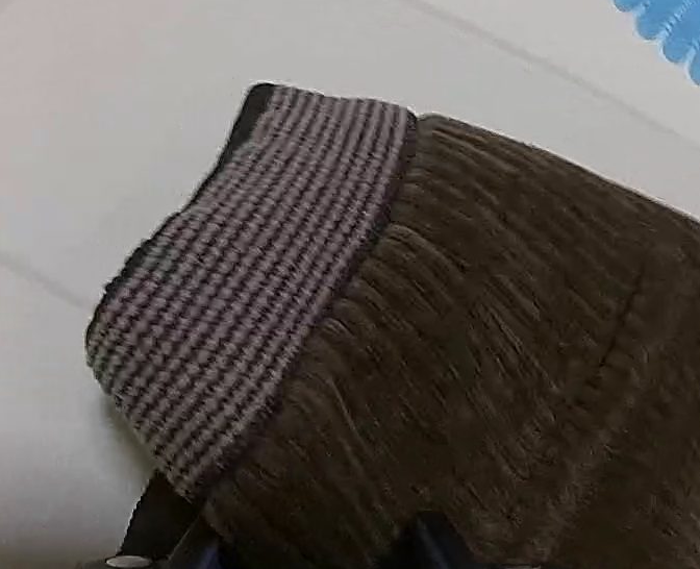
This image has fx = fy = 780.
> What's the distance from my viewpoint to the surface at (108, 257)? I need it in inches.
8.8 inches.
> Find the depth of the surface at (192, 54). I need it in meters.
0.247 meters.
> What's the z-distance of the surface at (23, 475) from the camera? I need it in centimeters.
20.1 centimeters.
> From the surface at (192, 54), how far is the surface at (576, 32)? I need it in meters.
0.148 meters.
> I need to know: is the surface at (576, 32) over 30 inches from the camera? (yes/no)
No.
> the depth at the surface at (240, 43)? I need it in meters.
0.252 meters.
